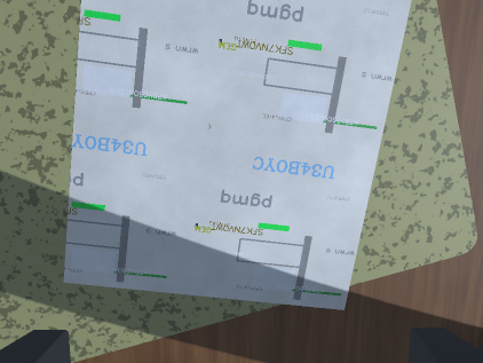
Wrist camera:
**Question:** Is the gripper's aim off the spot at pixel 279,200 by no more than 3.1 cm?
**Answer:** no

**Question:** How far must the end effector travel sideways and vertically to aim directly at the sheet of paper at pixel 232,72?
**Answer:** left 1.2 cm, then up 4.4 cm

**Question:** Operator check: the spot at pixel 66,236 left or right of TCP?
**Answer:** left

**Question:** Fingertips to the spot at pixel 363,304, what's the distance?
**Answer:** 30.9 cm

